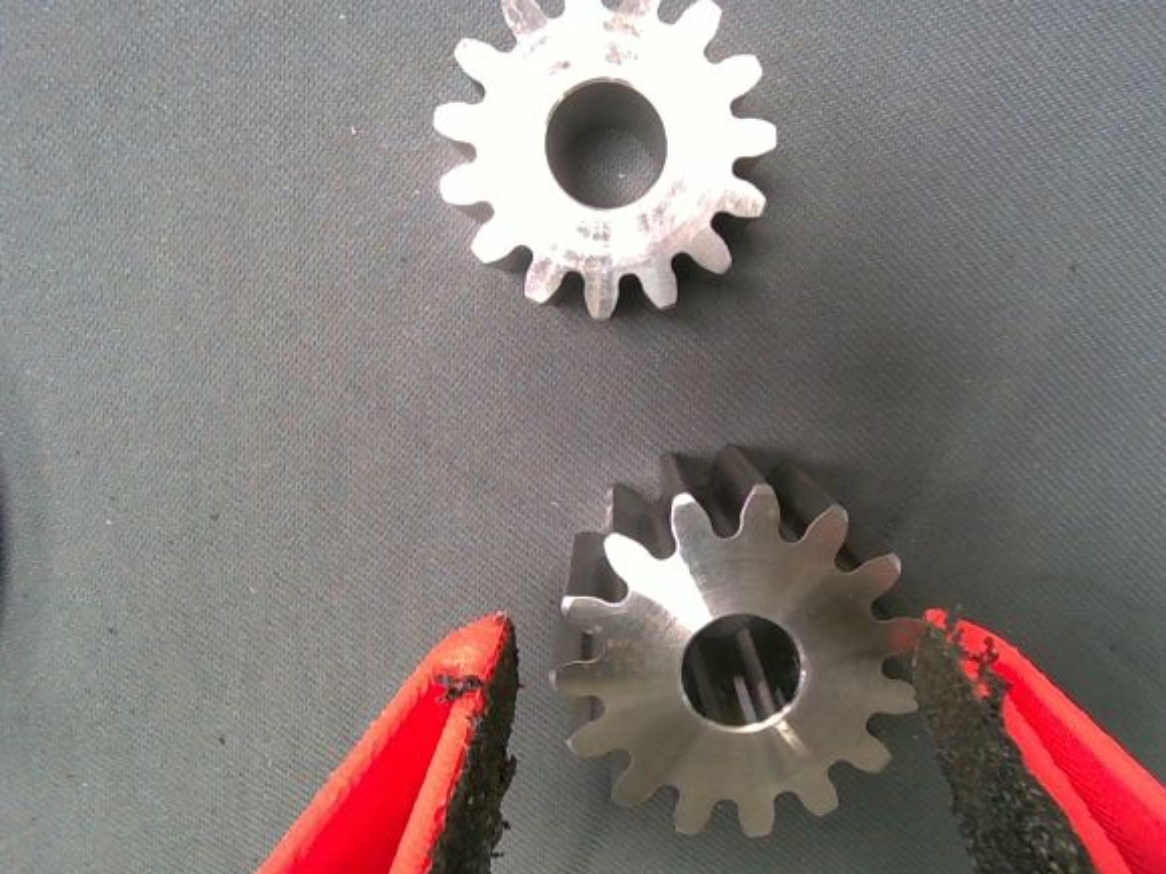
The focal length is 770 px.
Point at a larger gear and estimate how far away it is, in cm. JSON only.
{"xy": [785, 621], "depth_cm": 9.9}
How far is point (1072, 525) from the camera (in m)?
0.13
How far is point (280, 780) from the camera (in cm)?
14.1
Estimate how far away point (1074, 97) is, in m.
0.12
